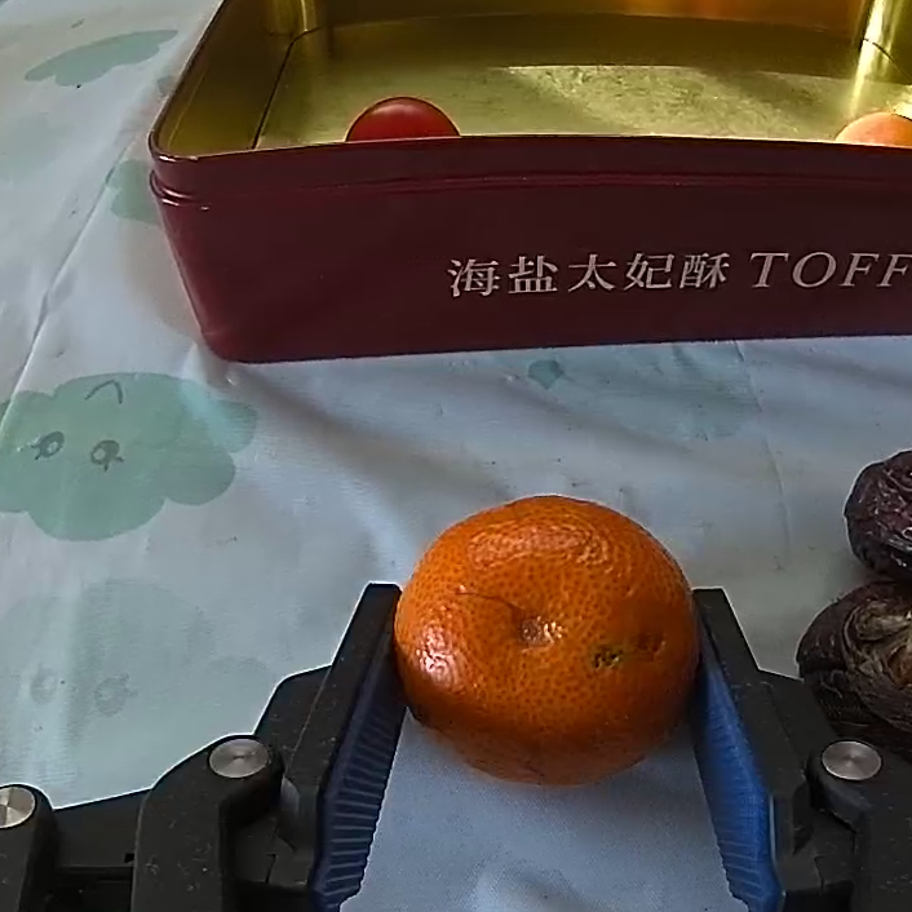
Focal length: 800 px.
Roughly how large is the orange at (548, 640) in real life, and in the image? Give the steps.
Actual size: about 4.0 cm
Opposite edges: (394, 640), (696, 640)
Size in the image = 696 - 394 = 302 px
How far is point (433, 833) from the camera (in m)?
0.105
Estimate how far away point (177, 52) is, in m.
0.267
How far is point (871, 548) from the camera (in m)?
0.121
